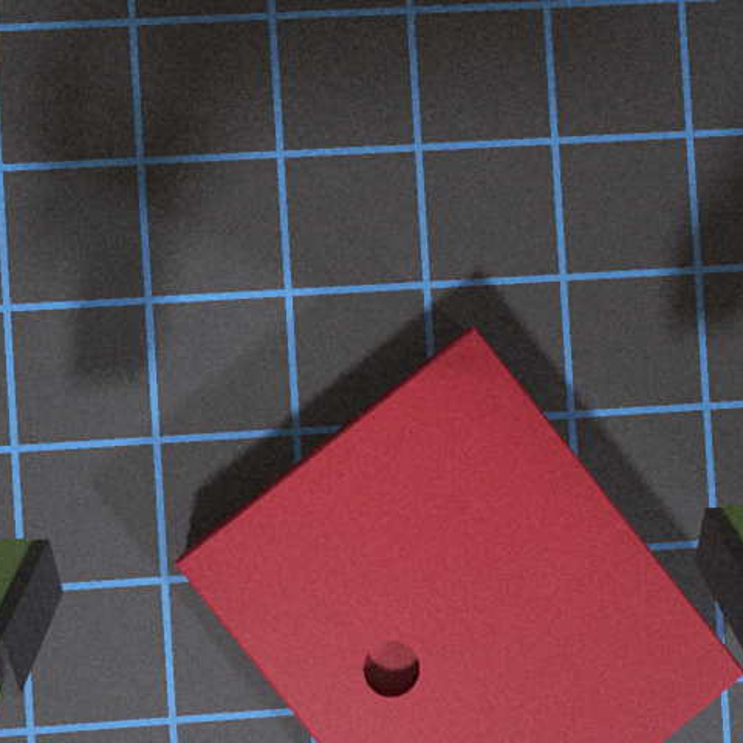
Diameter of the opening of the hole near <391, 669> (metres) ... 0.009
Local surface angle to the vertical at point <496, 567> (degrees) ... 90
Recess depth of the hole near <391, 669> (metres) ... 0.003
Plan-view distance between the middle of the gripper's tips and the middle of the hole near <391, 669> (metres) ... 0.023
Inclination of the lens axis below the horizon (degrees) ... 87
